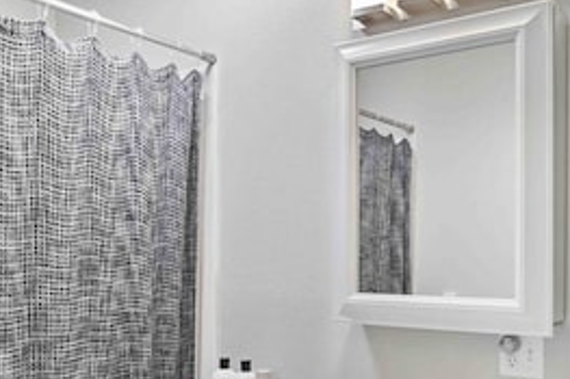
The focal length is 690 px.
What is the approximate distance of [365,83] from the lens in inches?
78.7

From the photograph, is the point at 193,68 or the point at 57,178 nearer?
the point at 57,178

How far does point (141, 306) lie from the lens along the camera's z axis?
7.32 feet

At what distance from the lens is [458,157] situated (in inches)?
69.8

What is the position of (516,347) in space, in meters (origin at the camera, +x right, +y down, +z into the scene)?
(0.58, 0.40, 1.64)

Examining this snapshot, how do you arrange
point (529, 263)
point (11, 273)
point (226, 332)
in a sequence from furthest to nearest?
point (226, 332) → point (11, 273) → point (529, 263)

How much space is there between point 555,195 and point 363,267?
59cm

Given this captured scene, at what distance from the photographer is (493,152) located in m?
1.71

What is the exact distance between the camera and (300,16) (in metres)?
2.23

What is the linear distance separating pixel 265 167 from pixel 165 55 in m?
0.67

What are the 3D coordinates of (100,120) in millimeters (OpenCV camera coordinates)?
(-531, -195, 2190)

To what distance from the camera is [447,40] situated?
5.91 feet

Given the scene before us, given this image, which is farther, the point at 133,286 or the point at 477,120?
the point at 133,286

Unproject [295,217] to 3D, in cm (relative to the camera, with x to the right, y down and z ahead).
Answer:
(4, 9, 218)

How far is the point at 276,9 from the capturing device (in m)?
2.31

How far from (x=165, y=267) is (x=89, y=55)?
0.68 meters

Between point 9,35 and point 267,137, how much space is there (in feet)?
2.48

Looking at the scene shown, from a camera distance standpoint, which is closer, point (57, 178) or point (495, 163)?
point (495, 163)

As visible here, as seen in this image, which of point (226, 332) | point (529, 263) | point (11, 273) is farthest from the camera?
point (226, 332)

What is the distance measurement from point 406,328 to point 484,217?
1.26ft

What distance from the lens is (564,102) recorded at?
164 cm

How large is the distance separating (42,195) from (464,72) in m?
1.19

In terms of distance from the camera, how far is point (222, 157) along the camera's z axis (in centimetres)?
243
